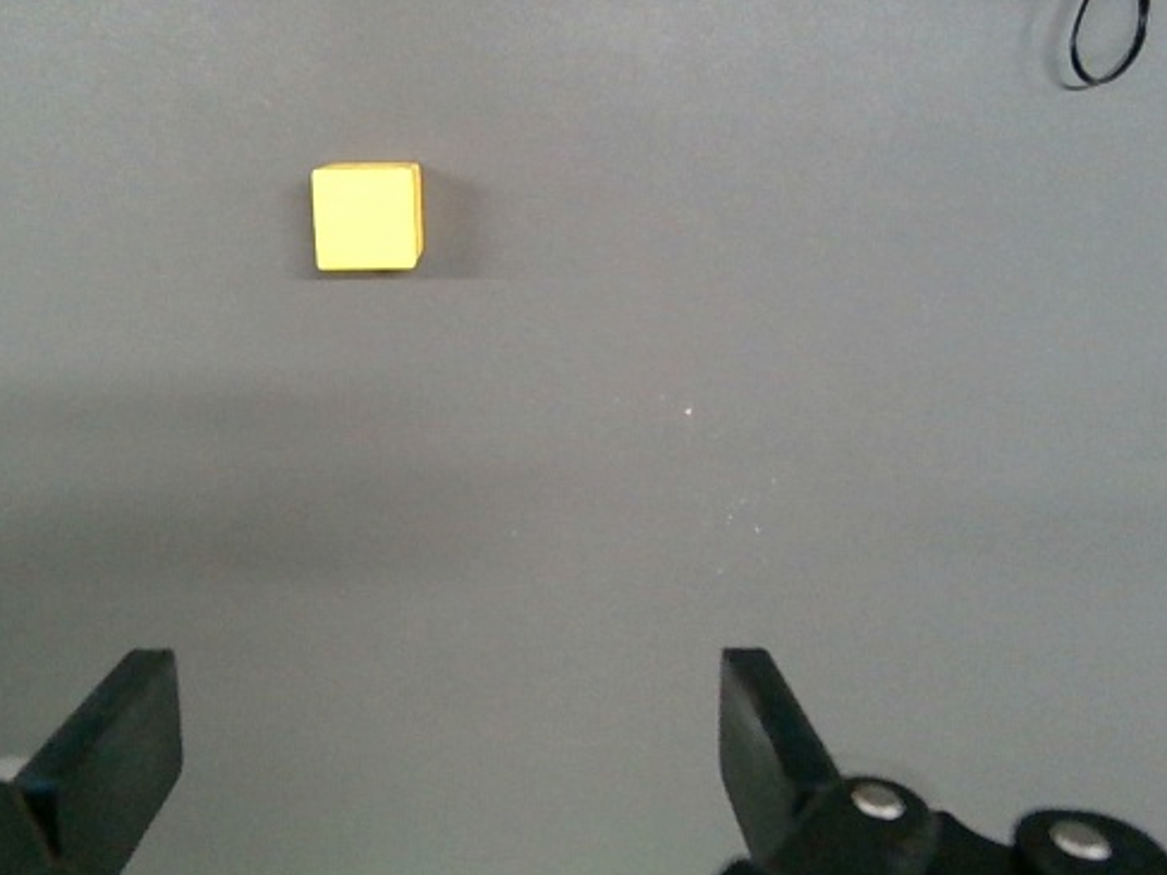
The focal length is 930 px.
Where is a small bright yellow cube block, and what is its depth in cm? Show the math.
Position in the image: (367, 202)
Opposite edges: (314, 215), (422, 215)
Apparent size = 422 - 314 = 108 px
Actual size: about 5.3 cm
Distance = focal length * actual size / apparent size = 930 * 5.3 / 108 = 45.6 cm
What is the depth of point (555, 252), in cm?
51.6
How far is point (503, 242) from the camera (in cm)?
51.4
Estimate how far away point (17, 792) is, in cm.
11.4
